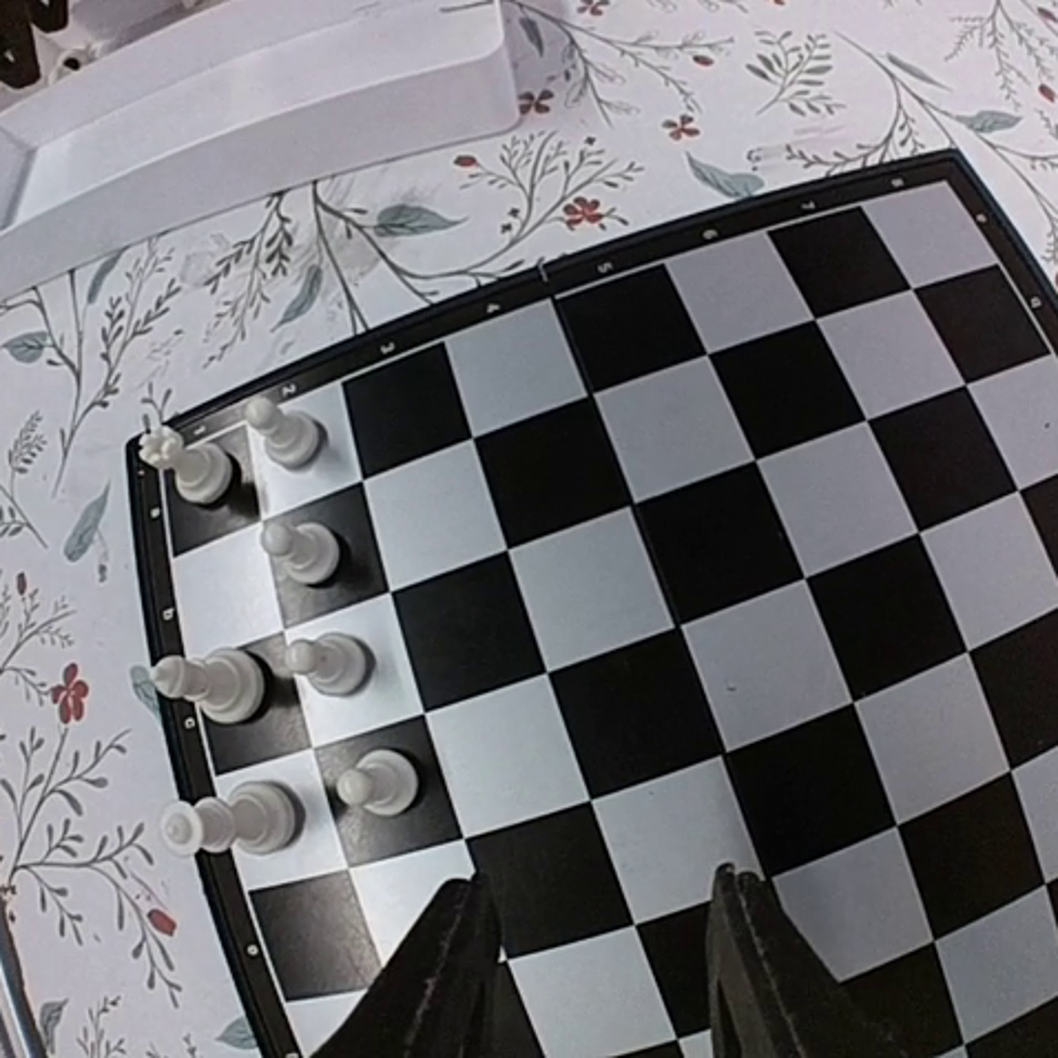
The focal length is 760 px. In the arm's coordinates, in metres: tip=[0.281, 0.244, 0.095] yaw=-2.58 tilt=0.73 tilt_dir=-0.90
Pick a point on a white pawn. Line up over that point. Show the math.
White pawn: pixel (379, 786)
Spot straight below the gripper: (627, 838)
Offset right in the picture ≈ -0.055 m
Offset up in the picture ≈ 0.012 m
Picture right, in the arm's axes = (cos(yaw), sin(yaw)) = (cos(-2.58), sin(-2.58)) = (-0.846, -0.533)
Picture up, in the arm's axes = (-sin(yaw), cos(yaw)) = (0.533, -0.846)
Move = offset right * picture right + offset up * picture up = -0.055 * (-0.846, -0.533) + 0.012 * (0.533, -0.846) = (0.053, 0.019) m
New position = tip + move = (0.281, 0.244) + (0.053, 0.019) = (0.334, 0.263) m
Distance to move = sqrt(0.053^2 + 0.019^2) = 0.056 m
Lined up before the move (within 0.02 m)? 0.056 >= 0.02, so no
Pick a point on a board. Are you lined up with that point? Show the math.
Board: pixel (753, 525)
Spot straight below the gripper: (627, 838)
Offset right in the picture ≈ 0.032 m
Offset up in the picture ≈ 0.072 m
Picture right, in the arm's axes = (cos(yaw), sin(yaw)) = (cos(-2.58), sin(-2.58)) = (-0.846, -0.533)
Picture up, in the arm's axes = (-sin(yaw), cos(yaw)) = (0.533, -0.846)
Move = offset right * picture right + offset up * picture up = 0.032 * (-0.846, -0.533) + 0.072 * (0.533, -0.846) = (0.011, -0.078) m
New position = tip + move = (0.281, 0.244) + (0.011, -0.078) = (0.292, 0.166) m
Distance to move = sqrt(0.011^2 + (-0.078)^2) = 0.079 m
Lined up (within 0.02 m)? 0.079 >= 0.02, so no
